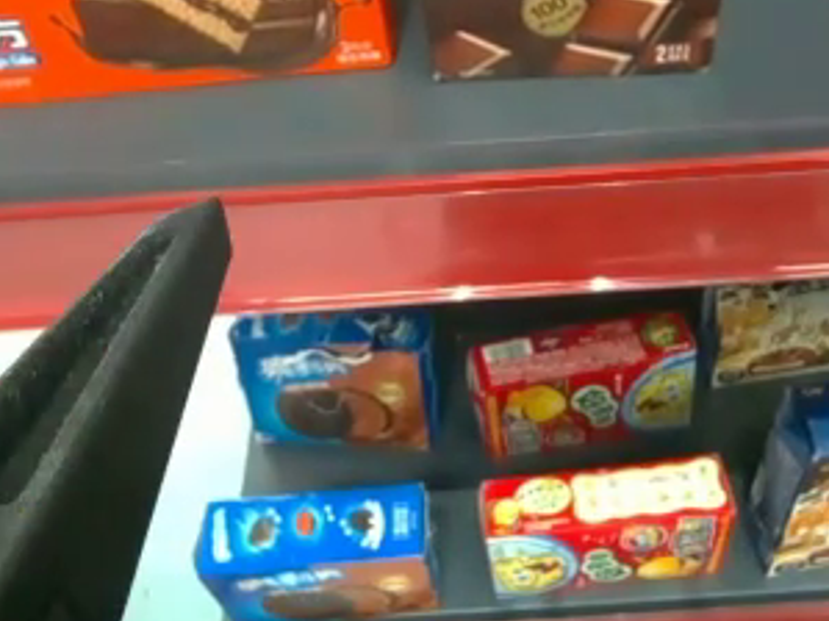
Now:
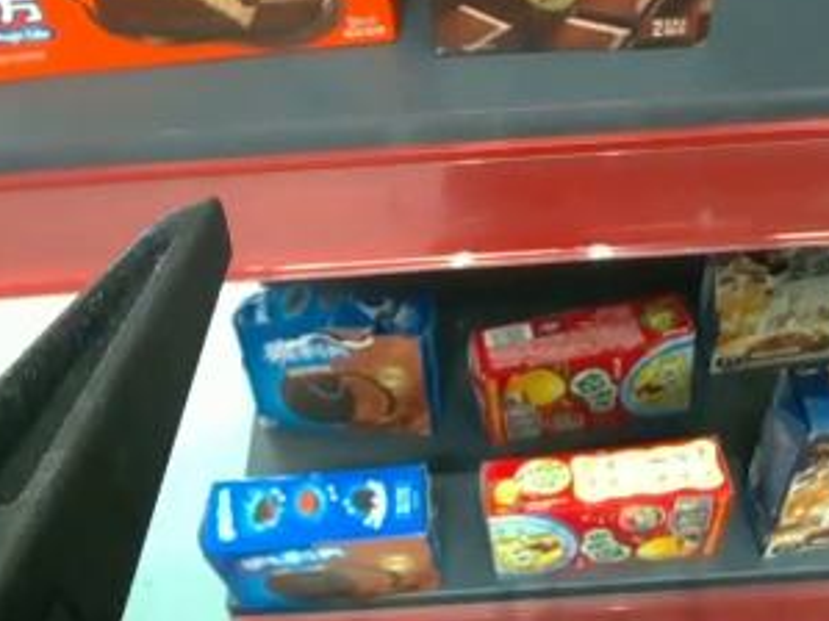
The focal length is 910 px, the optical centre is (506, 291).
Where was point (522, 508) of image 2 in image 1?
[522, 529]
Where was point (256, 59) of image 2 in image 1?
[248, 85]
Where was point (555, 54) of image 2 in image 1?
[555, 80]
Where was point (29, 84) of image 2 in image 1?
[14, 111]
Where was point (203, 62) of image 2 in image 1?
[194, 88]
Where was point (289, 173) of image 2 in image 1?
[282, 205]
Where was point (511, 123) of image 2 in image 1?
[510, 152]
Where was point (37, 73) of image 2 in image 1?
[23, 100]
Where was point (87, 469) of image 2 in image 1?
on the gripper
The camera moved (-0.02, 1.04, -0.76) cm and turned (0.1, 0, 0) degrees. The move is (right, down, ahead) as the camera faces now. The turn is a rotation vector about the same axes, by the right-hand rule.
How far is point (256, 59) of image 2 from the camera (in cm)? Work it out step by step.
Same point in image 1: (248, 85)
Lens distortion: small
Corrected for the turn = (248, 85) rotated by (-0.1, 0, 0) degrees = (248, 87)
Shift in y = 87 - 59 = 28 px
Pixels from centre = 87 - 291 = -204 px
Depth = (focal length * move down - pixels from centre * move ahead) / shift = (910 * 1.04 - (-204) * (-0.76)) / 28 = (946.4 - 155.04) / 28 = 791.36 / 28 = 28.3 cm
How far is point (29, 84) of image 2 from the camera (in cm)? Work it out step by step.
Same point in image 1: (14, 111)
Lens distortion: small
Corrected for the turn = (14, 111) rotated by (-0.1, 0, 0) degrees = (14, 113)
Shift in y = 113 - 84 = 29 px
Pixels from centre = 113 - 291 = -178 px
Depth = (focal length * move down - pixels from centre * move ahead) / shift = (910 * 1.04 - (-178) * (-0.76)) / 29 = (946.4 - 135.28) / 29 = 811.12 / 29 = 28.0 cm
